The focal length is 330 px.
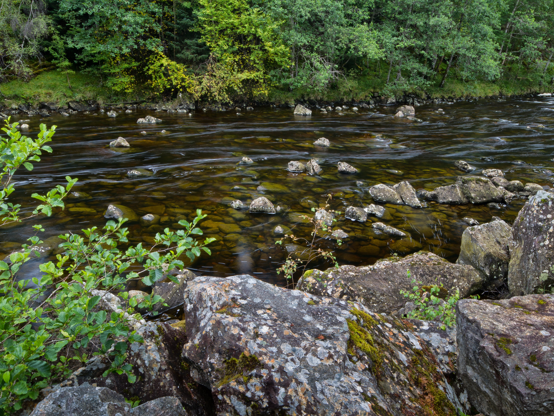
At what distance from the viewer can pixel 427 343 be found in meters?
3.13

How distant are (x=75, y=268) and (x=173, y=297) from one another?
8.32 feet

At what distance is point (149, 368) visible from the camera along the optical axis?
8.17 ft

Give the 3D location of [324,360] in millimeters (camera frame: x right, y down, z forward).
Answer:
(318, 1024, 2232)

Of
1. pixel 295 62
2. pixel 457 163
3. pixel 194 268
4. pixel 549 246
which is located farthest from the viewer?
pixel 295 62

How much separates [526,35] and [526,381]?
44.6m

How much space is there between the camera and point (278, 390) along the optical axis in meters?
2.12

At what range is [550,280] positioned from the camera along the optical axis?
4.03m

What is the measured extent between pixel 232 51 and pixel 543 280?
22936 mm

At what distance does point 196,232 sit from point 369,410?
5.55 ft

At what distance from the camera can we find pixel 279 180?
1021 centimetres

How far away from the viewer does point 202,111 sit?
22.5m

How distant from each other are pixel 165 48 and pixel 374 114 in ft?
52.1

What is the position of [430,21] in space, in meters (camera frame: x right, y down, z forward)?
(10.71, -12.97, 22.98)

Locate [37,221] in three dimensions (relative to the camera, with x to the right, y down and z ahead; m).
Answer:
(-5.31, 0.30, 7.58)

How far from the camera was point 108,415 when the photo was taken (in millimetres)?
1866

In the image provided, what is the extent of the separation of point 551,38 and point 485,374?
47661 millimetres

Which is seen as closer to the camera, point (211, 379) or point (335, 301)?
point (211, 379)

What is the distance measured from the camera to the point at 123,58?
77.1ft

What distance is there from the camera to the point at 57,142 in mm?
14400

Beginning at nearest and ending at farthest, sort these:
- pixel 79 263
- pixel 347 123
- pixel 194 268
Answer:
pixel 79 263 → pixel 194 268 → pixel 347 123

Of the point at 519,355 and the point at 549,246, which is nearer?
the point at 519,355

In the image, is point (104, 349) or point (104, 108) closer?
point (104, 349)
